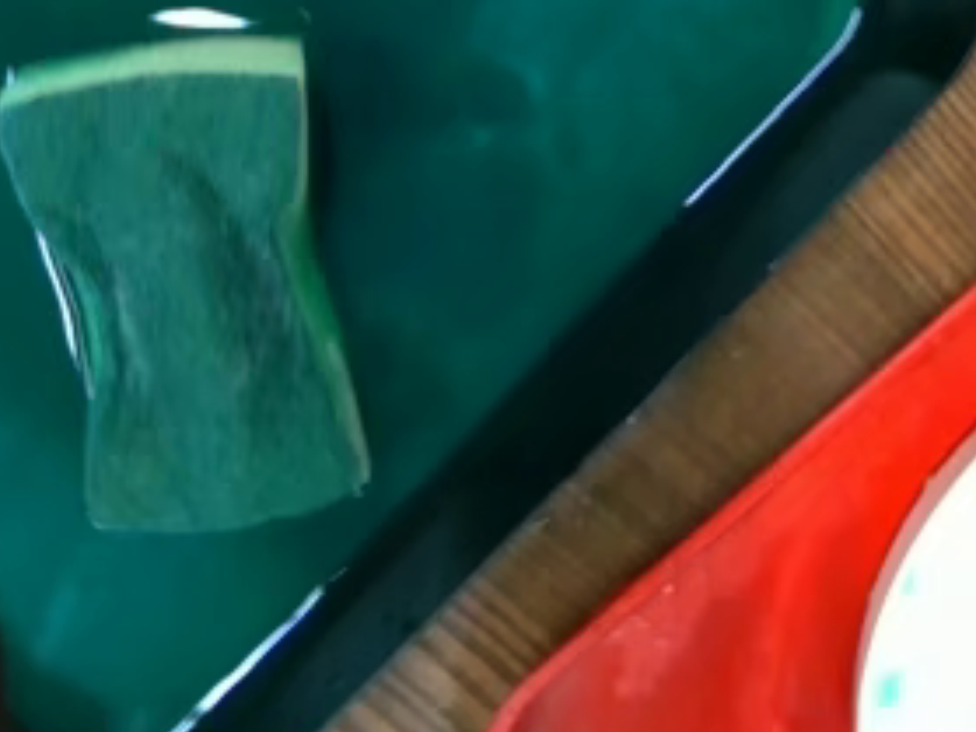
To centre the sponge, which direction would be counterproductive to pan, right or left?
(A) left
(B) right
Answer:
B
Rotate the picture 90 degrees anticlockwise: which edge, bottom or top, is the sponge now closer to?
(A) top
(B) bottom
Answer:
B
